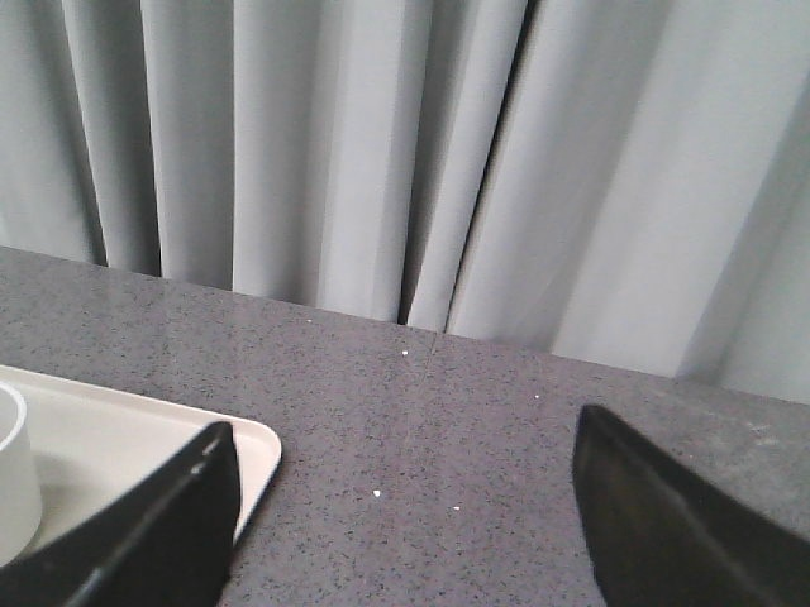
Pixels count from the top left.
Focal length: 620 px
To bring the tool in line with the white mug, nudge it left.
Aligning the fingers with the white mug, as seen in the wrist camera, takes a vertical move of 17.1 centimetres down.
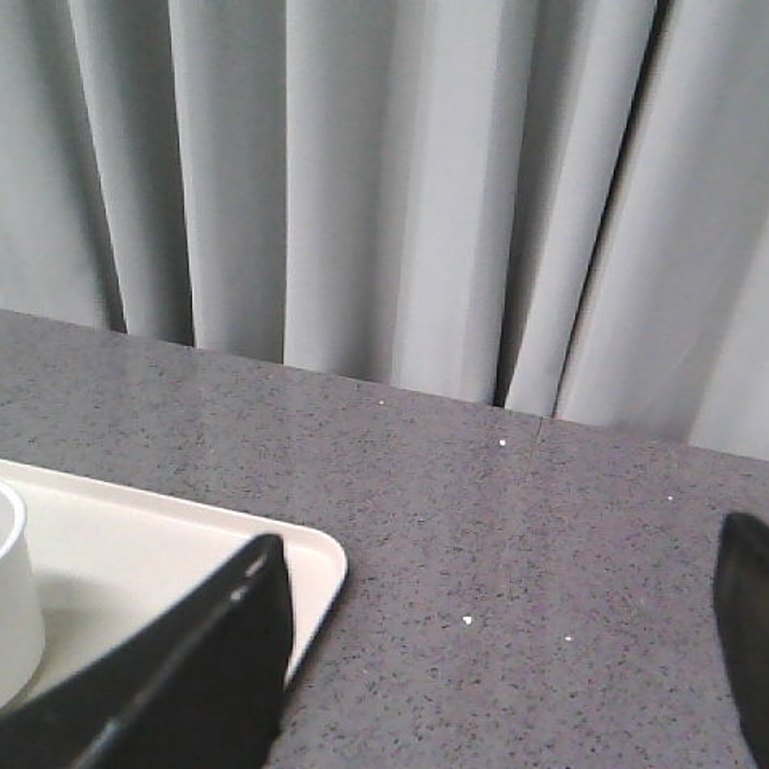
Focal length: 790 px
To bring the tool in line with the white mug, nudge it left.
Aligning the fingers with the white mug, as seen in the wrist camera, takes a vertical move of 16.1 centimetres down.
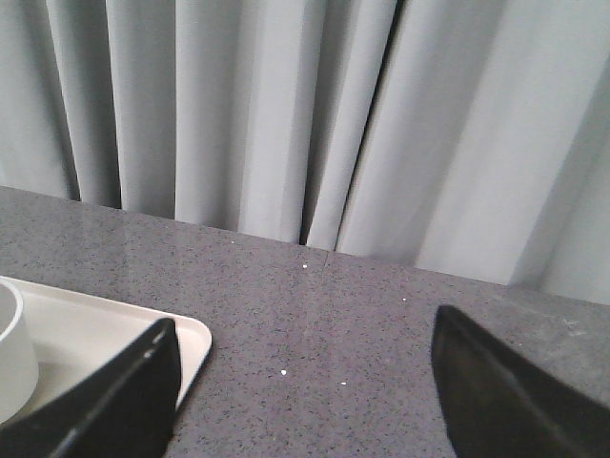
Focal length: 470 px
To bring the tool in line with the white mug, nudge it left.
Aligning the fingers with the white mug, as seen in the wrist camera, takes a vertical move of 15.4 centimetres down.
